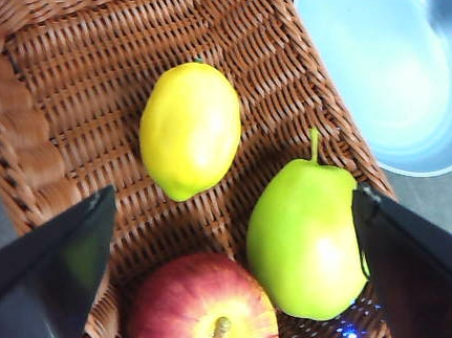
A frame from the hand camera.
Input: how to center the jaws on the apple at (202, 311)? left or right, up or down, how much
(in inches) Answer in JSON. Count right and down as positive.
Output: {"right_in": -0.6, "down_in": 3.9}
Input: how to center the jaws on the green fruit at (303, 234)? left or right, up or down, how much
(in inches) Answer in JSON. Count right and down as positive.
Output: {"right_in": 1.4, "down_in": 3.1}
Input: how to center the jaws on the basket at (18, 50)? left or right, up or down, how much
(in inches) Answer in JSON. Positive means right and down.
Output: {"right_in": -5.1, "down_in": 0.0}
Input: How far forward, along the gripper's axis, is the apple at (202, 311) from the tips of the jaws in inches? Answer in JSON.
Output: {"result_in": 2.4}
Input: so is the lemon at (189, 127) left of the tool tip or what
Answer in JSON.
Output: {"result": true}
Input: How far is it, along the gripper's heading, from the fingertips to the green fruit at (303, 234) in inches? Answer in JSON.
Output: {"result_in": 3.7}
